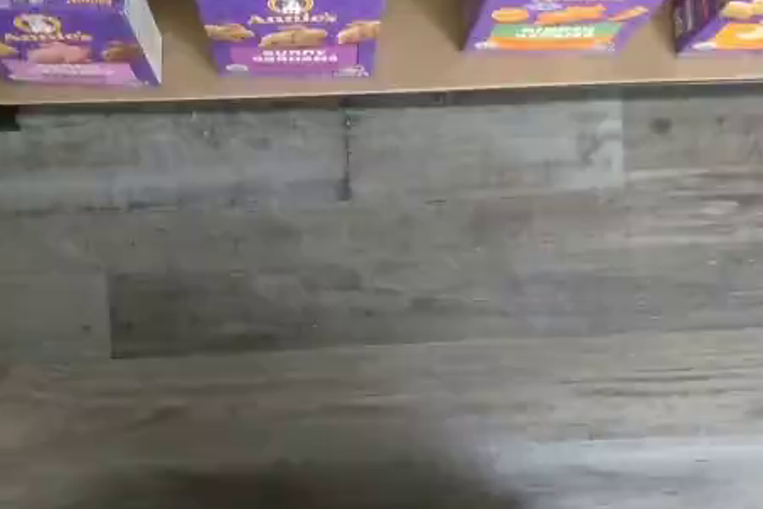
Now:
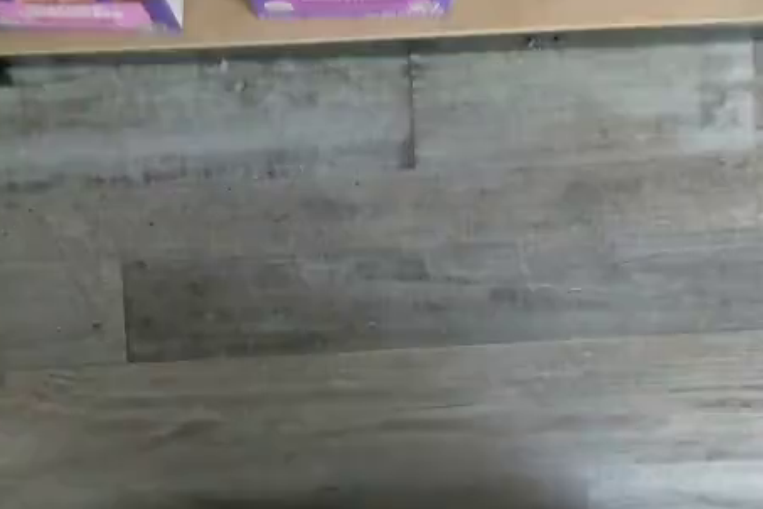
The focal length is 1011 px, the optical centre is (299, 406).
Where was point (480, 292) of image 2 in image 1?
[404, 301]
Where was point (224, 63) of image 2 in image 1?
[195, 114]
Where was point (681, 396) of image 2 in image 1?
[567, 386]
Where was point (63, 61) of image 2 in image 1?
[62, 111]
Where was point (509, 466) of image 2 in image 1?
[428, 444]
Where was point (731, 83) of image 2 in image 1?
[604, 133]
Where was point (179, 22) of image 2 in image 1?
[158, 80]
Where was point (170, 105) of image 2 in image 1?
[150, 147]
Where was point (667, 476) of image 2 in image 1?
[558, 452]
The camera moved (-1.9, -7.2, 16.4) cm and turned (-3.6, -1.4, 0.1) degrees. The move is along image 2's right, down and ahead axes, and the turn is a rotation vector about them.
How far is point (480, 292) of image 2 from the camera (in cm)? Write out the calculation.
Match in image 1: (404, 301)
Lens distortion: small
With the camera's turn undone = (404, 301) rotated by (3.6, 1.4, -0.1) degrees = (430, 236)
Shift in y = 236 - 292 = -56 px
Pixels from centre = 236 - 406 = -170 px
Depth = (focal length × move down - pixels from centre × move ahead) / shift = (1011 × (-7.2) - (-170) × 16.4) / (-56) = (-7279.2 - (-2788)) / (-56) = -4491.2 / (-56) = 80.2 cm
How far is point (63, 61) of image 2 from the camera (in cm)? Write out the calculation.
Match in image 1: (62, 111)
Lens distortion: small
With the camera's turn undone = (62, 111) rotated by (3.6, 1.4, -0.1) degrees = (83, 43)
Shift in x = 83 - 63 = 20 px
Pixels from centre = 83 - 299 = -216 px
Depth = (focal length × move right - pixels from centre × move ahead) / shift = (1011 × (-1.9) - (-216) × 16.4) / 20 = (-1920.9 - (-3542.4)) / 20 = 1621.5 / 20 = 81.1 cm
